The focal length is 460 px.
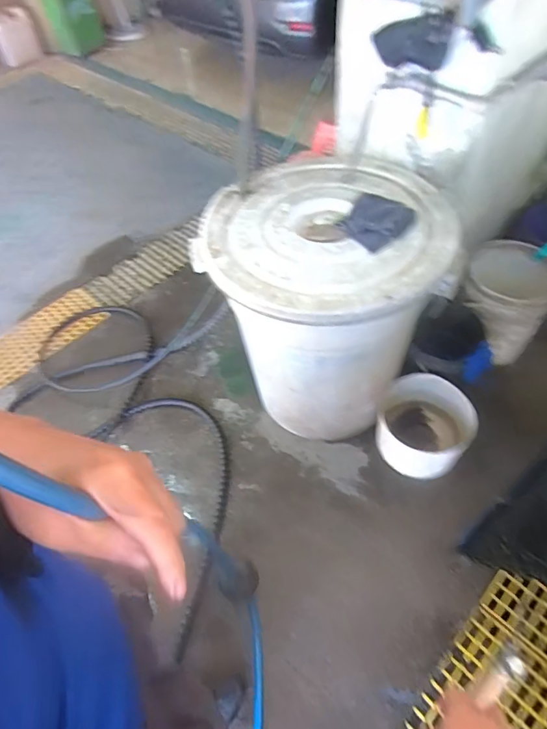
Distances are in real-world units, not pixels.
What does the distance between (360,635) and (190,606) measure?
492 mm

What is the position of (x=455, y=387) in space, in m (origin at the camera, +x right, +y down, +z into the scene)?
(0.586, 0.074, 1.480)

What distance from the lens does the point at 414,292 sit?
0.986 metres

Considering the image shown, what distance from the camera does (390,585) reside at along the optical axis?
4.441 ft

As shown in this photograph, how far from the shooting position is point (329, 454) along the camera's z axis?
156.5cm

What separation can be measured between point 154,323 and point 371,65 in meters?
1.363

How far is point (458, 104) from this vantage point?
3.591 ft

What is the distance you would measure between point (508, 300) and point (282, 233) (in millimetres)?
854

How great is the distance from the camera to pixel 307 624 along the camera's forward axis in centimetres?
135.2

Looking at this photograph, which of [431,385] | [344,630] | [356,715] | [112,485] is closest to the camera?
[112,485]

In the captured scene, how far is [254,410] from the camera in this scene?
5.608ft

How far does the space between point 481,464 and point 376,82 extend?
3.563 ft

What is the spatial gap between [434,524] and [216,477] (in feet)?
2.357

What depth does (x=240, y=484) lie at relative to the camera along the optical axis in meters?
1.541

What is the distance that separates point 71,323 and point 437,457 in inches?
67.00

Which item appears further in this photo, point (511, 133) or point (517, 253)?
point (517, 253)

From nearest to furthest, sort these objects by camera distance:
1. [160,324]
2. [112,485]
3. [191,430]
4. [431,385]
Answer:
[112,485], [431,385], [191,430], [160,324]

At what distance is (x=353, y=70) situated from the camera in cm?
121.5

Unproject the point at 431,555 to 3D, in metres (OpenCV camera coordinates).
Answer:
(0.464, 0.563, 1.349)

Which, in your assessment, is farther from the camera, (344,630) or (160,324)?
(160,324)

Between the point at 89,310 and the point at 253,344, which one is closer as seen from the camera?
the point at 253,344

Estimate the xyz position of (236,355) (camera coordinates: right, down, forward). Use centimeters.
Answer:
(-15.5, -3.7, 193.7)

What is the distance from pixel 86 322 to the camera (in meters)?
2.153
